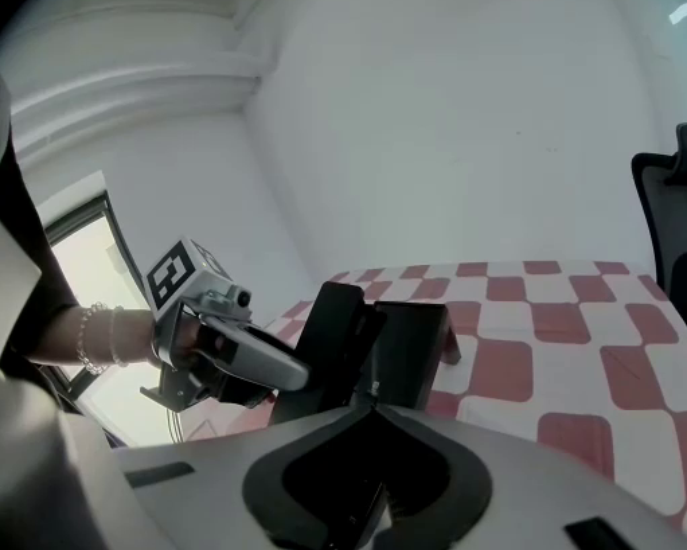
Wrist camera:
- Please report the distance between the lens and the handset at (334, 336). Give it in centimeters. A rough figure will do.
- About 16 cm
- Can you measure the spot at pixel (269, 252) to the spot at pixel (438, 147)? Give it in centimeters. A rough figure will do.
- About 129 cm
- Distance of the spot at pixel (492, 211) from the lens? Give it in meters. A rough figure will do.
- About 0.75 m
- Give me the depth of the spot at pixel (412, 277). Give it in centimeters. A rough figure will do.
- About 45 cm
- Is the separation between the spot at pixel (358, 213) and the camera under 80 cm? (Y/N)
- N
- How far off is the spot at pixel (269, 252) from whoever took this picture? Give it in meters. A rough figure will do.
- About 1.54 m
